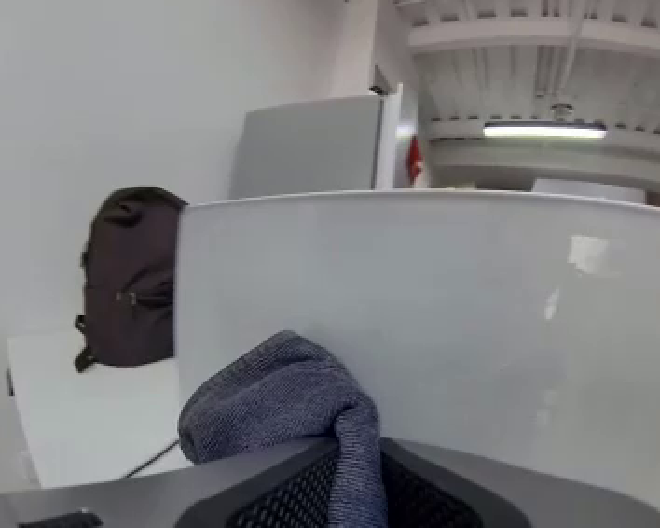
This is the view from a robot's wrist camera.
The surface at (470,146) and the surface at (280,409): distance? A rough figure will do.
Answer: Approx. 409 centimetres
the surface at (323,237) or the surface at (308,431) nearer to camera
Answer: The surface at (308,431)
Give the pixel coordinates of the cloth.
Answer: (291,398)
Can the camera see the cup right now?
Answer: Nope
